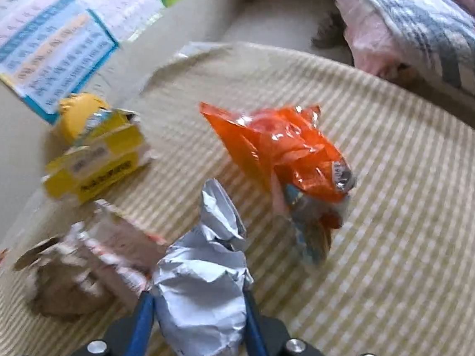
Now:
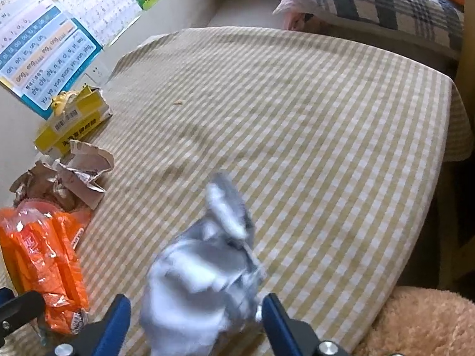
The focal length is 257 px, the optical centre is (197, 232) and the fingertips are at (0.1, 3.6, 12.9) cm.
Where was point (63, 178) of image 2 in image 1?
[98, 273]
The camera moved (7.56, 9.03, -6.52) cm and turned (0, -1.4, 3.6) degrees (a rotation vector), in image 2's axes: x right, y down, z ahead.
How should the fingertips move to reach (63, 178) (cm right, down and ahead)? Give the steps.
In image 1: (98, 273)
Lens distortion: too large to triangulate
Estimated depth: about 24.9 cm
Right of the camera: about -14.5 cm
Down from the camera: about -5.9 cm
From the fingertips = (right, down, depth) - fingertips = (-14.5, -5.9, 24.9) - (0.1, 3.6, 12.9) = (-14.6, -9.5, 12.0) cm
Between the fingers? no
